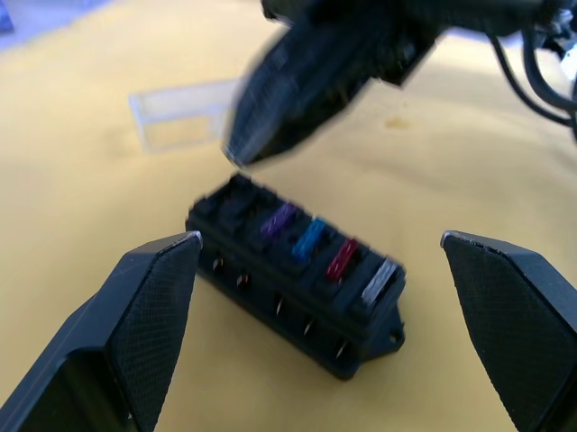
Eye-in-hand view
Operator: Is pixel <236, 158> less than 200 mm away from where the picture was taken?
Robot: Yes.
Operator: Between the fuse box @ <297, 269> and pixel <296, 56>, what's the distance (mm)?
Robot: Approx. 73 mm.
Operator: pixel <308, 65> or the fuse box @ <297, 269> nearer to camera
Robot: Pixel <308, 65>.
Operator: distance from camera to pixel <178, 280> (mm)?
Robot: Approx. 86 mm.
